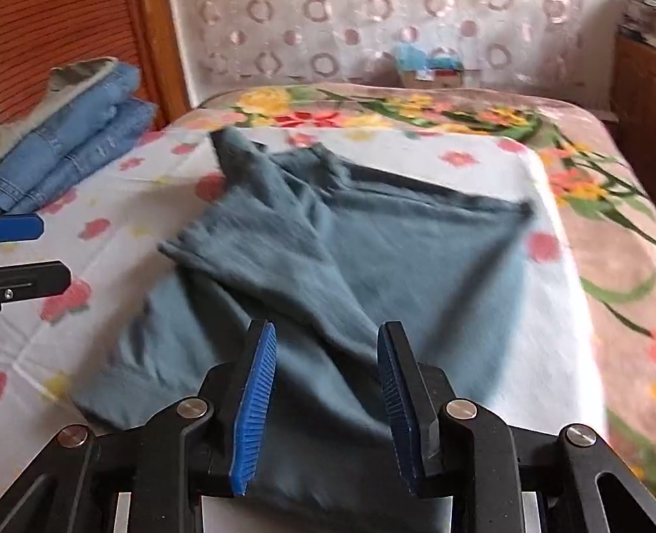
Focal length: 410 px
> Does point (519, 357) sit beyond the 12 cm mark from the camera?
Yes.
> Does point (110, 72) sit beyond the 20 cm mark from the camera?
Yes.
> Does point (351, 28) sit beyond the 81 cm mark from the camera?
Yes.
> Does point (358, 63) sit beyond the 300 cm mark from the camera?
No.
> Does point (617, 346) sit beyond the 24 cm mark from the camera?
Yes.
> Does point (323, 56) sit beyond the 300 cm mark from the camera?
No.
